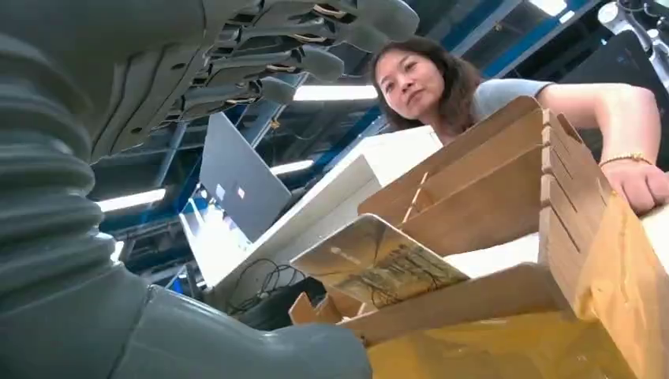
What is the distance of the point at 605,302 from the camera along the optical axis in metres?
0.11

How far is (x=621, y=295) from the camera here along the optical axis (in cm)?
12.4

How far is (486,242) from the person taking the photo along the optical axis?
186 millimetres

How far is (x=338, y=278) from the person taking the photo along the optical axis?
0.14m

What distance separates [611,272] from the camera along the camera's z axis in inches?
5.07

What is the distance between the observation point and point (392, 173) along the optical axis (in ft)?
1.56

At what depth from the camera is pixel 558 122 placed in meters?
0.18

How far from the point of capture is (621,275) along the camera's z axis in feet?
0.44
